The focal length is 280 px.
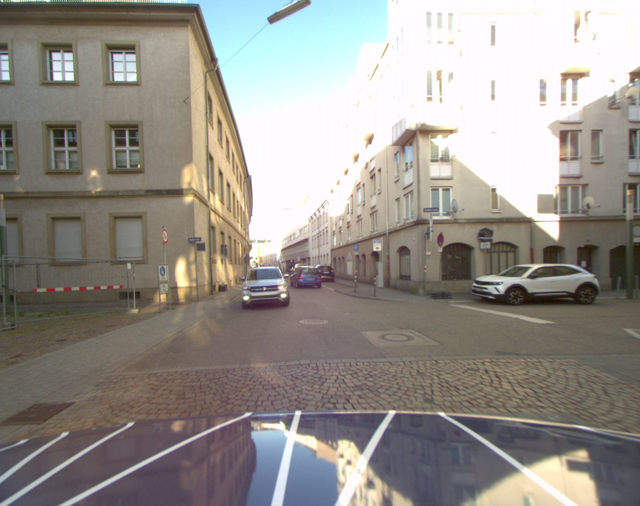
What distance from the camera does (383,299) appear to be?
1346 cm

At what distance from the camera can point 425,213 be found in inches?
488

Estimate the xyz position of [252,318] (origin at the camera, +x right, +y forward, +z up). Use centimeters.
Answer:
(-223, 876, -213)

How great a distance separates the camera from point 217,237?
17.3 metres

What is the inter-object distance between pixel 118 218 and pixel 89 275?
295 centimetres

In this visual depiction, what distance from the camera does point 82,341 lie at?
6.12m

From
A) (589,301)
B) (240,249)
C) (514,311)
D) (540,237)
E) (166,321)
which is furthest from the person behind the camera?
(240,249)

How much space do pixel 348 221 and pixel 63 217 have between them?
836 inches

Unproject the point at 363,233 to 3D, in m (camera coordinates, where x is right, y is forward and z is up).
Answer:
(3.35, 22.74, 1.49)

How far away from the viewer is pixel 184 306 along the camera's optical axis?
38.9 feet

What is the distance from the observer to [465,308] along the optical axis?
1132cm

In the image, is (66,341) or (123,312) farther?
(123,312)

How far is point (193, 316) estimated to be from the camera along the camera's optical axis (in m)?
9.55

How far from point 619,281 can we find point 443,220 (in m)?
9.91

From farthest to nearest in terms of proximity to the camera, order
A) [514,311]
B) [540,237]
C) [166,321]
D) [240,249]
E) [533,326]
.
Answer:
[240,249], [540,237], [514,311], [166,321], [533,326]

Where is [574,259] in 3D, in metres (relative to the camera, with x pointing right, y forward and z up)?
(12.37, 14.72, -0.35)

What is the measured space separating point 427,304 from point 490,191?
6697 millimetres

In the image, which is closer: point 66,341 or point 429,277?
point 66,341

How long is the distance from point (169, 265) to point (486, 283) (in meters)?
13.7

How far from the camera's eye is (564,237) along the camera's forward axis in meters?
14.7

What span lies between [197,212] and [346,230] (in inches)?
675

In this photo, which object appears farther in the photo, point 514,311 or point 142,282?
point 142,282

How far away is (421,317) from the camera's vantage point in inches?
346
